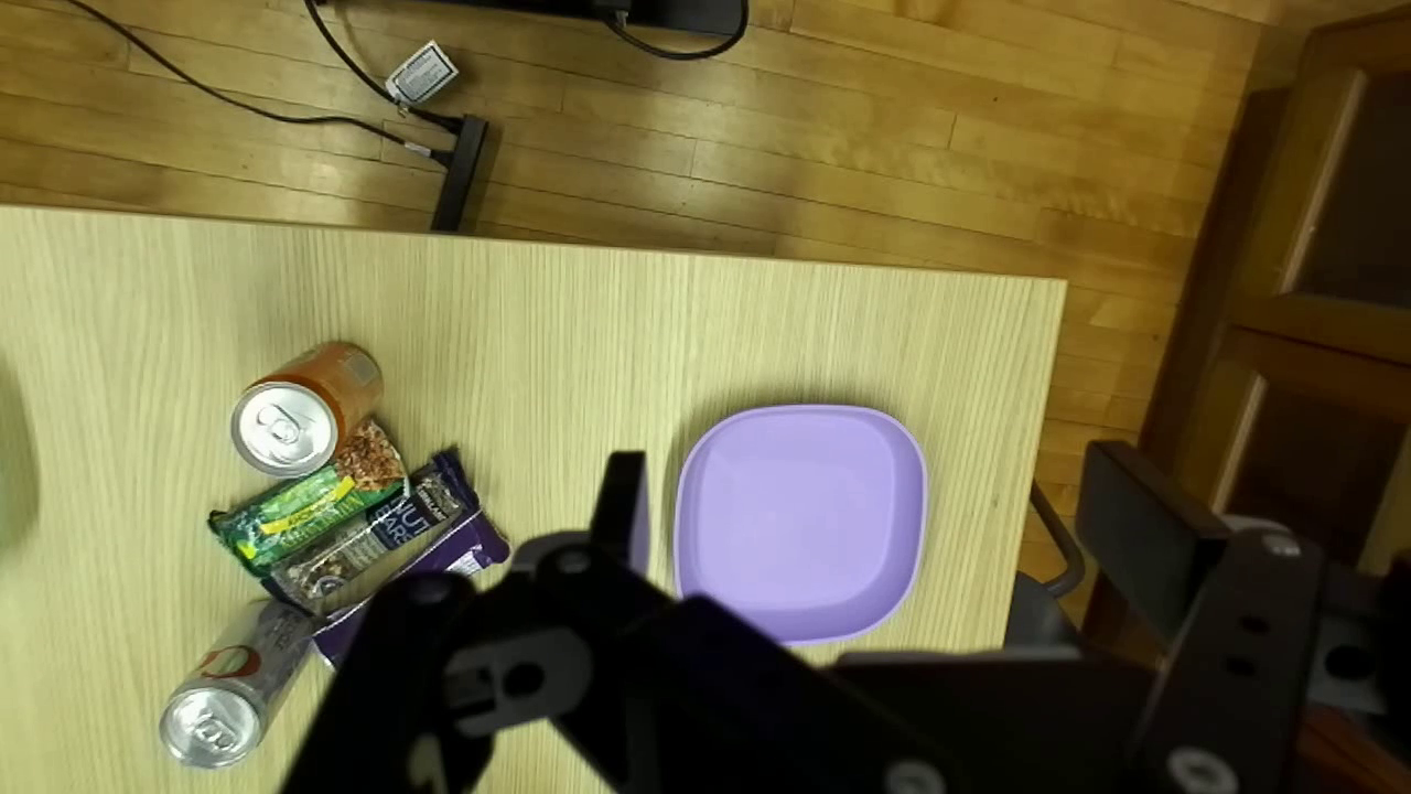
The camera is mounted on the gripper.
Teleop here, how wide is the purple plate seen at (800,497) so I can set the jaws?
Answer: 7.4in
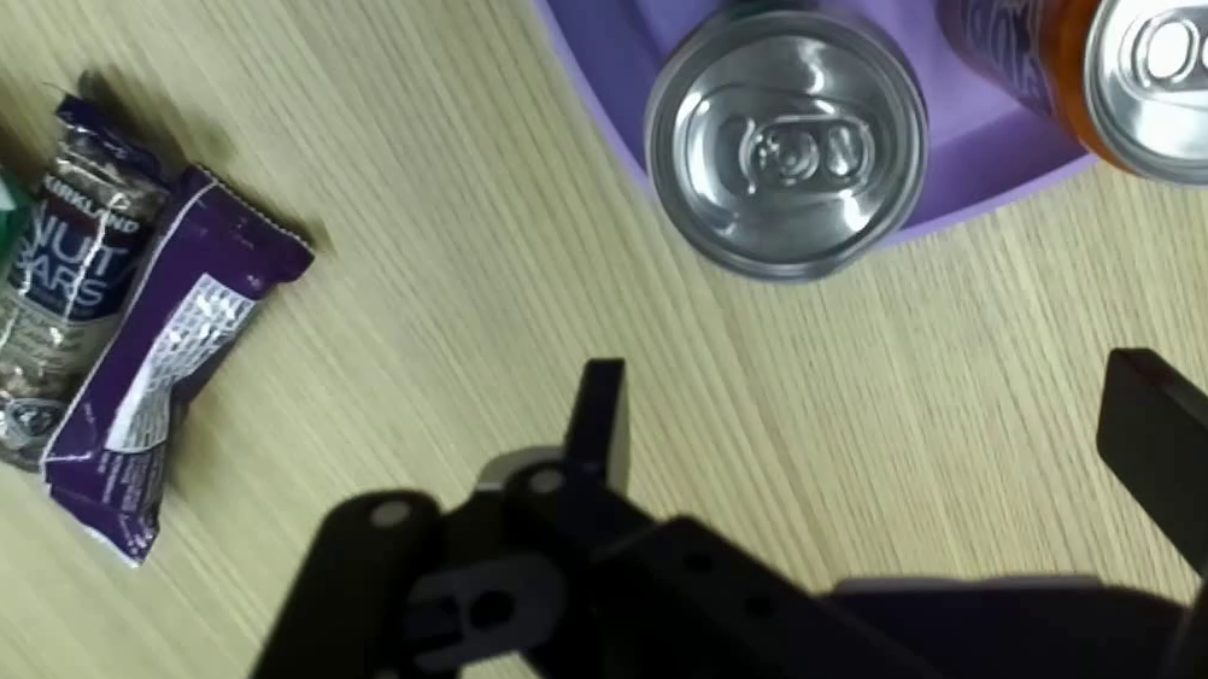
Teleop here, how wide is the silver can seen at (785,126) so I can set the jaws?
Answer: 2.3in
